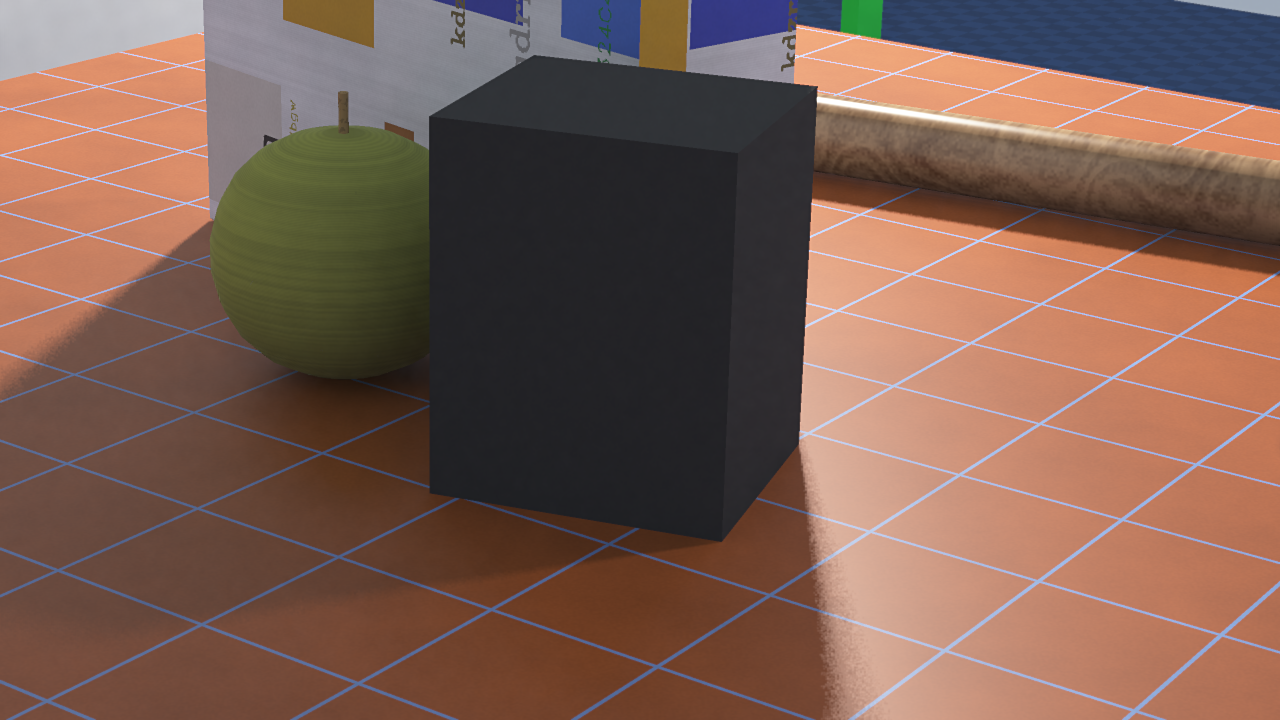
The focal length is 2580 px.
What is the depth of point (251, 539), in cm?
55.3
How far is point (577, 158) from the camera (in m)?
0.54
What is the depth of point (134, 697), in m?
0.48
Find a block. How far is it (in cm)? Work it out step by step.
Pixel: (618, 291)
Edge pixels: (601, 521), (625, 65)
Size in pixels = √((625 − 601)² + (521 − 65)²) = 457 px
True size ≈ 10.5 cm
Depth = focal length × true size ÷ size in pixels = 2580 × 10.5 ÷ 457 = 59.3 cm
